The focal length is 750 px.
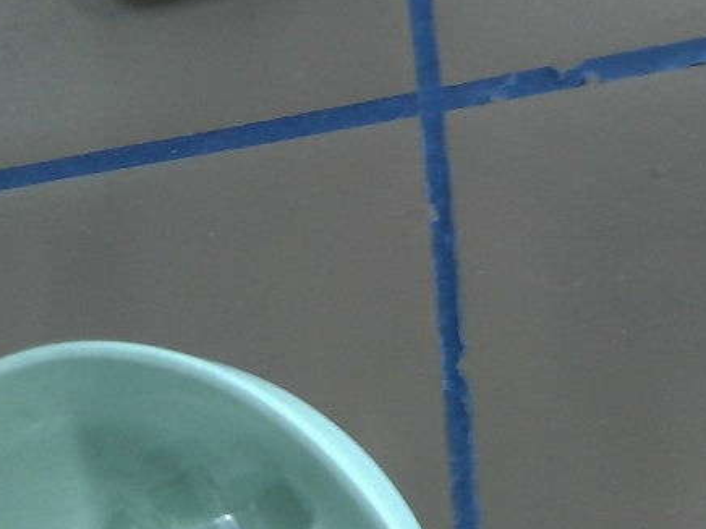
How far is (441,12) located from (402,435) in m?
0.168

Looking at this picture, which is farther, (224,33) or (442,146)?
(224,33)

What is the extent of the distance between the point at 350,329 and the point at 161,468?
0.114 m

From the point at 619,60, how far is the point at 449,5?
70mm

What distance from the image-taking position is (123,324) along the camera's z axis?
33.2 centimetres

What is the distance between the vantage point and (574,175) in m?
0.275

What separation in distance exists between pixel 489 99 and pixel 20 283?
8.93 inches

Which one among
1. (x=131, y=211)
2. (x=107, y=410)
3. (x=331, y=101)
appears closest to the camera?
(x=107, y=410)

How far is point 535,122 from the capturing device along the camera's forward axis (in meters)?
0.281

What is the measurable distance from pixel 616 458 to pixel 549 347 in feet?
0.148

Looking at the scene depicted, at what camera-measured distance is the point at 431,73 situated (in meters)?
0.296

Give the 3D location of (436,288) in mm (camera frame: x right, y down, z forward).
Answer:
(32, 9, 288)

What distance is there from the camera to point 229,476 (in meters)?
0.199

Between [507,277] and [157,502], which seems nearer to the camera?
[157,502]

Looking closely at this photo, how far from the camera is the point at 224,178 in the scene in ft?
1.055

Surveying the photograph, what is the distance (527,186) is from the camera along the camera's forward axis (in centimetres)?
28.0

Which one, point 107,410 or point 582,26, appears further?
point 582,26

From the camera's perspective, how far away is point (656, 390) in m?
0.260

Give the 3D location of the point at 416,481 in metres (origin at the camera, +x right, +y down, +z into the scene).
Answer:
(0.024, 0.082, 0.284)

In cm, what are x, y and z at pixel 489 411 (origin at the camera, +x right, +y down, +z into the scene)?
(5.1, 5.5, 27.8)

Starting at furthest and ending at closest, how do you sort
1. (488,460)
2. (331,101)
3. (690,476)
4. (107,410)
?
(331,101)
(488,460)
(690,476)
(107,410)

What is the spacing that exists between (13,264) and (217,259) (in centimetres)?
10.5

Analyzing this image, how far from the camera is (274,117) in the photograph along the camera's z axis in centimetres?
31.6
